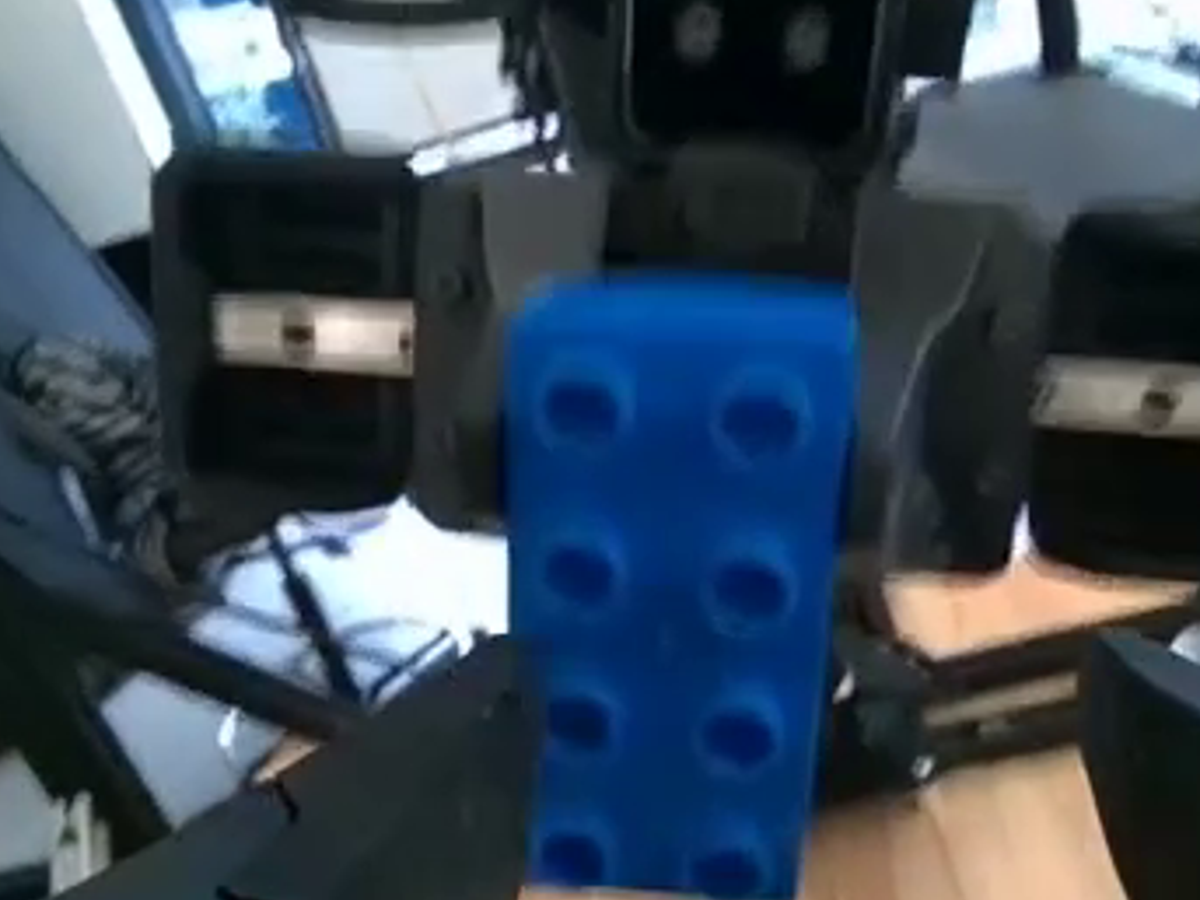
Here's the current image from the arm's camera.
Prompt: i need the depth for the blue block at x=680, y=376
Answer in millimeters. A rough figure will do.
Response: 106 millimetres

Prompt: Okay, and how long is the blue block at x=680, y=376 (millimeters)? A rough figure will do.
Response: 64 millimetres

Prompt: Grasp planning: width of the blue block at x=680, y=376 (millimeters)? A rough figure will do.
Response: 31 millimetres

